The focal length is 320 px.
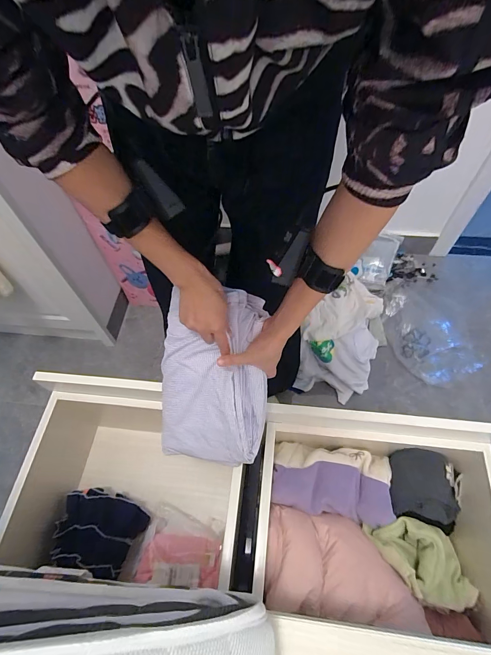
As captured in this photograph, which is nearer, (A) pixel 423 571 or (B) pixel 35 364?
(A) pixel 423 571

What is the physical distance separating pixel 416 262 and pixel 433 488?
915mm

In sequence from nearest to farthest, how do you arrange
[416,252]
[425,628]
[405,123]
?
[405,123] → [425,628] → [416,252]

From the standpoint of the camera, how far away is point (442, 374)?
1042 millimetres

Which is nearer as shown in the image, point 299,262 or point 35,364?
point 299,262

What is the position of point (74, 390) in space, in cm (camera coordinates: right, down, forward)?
(-40.1, 15.5, 73.1)

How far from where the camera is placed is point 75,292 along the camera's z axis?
36.74 inches

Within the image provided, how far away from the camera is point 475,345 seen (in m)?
1.104

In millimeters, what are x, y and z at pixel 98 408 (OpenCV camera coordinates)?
(-422, 240, 885)

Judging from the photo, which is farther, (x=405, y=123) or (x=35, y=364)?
(x=35, y=364)

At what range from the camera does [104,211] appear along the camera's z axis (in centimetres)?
39.6

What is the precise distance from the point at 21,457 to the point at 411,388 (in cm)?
125.2

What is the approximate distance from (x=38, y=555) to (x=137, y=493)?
23.6cm

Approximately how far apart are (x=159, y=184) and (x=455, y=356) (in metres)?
1.074

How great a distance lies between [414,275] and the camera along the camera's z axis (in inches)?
50.42

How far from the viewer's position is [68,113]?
342 millimetres

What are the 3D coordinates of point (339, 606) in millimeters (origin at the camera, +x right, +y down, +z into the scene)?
(158, 476, 490)

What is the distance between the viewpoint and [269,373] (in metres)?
0.554

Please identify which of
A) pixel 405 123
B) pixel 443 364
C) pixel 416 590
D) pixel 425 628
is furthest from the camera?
pixel 443 364

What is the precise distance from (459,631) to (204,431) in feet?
1.931

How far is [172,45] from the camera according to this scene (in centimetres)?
20.6

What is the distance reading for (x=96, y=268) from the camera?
104.2cm

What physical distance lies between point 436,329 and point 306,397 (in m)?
0.494
